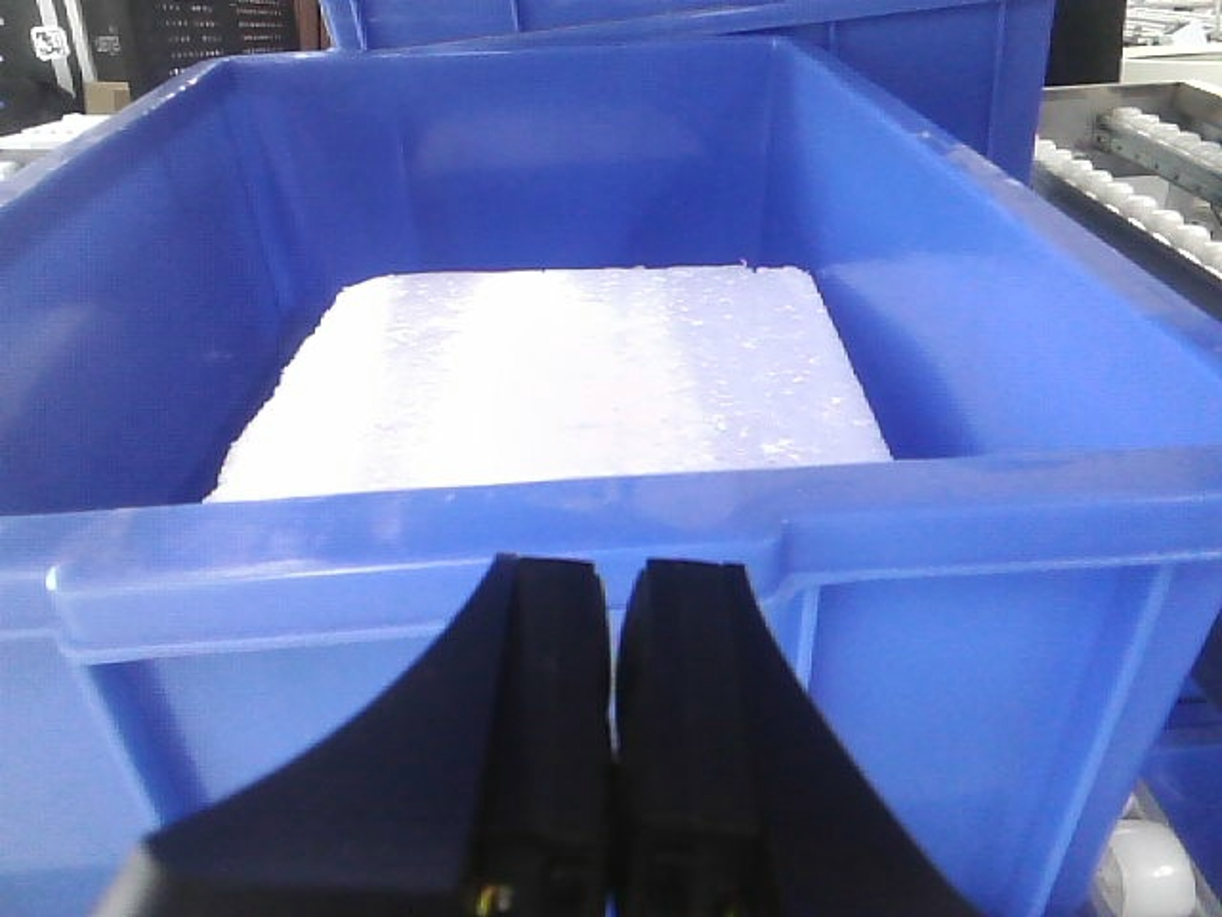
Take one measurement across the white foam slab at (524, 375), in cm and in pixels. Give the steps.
True size ~ 24.6 cm
Endpoints: (273, 391), (846, 355)
Size in pixels = sqrt((846 - 273)**2 + (391 - 355)**2) = 574 px
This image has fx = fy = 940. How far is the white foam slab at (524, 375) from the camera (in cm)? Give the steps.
Depth = focal length * true size / size in pixels = 940 * 24.6 / 574 = 40.3 cm
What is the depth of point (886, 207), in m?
0.388
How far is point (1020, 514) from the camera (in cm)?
16.4
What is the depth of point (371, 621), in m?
0.159
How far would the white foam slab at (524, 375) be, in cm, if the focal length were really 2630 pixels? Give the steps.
Depth = focal length * true size / size in pixels = 2630 * 24.6 / 574 = 112.7 cm
